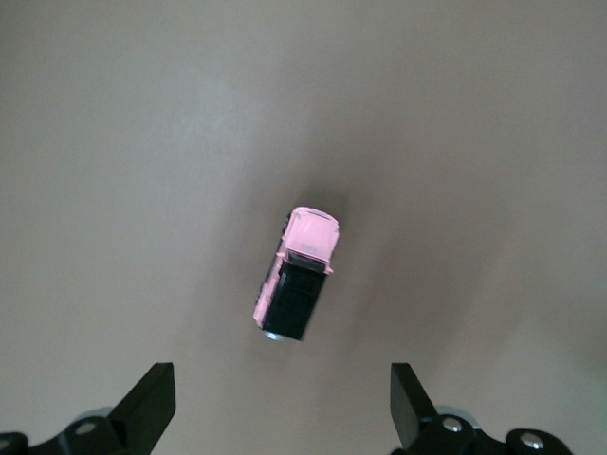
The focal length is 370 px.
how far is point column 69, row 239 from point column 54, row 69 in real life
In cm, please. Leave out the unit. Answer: 15.4
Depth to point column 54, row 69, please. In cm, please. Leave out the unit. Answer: 32.3
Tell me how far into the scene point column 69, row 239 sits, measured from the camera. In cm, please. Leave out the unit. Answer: 35.0
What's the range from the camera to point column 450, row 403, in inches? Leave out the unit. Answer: 17.4
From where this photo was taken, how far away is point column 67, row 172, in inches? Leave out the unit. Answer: 13.4
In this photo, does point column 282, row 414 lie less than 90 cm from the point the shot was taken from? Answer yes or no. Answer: yes
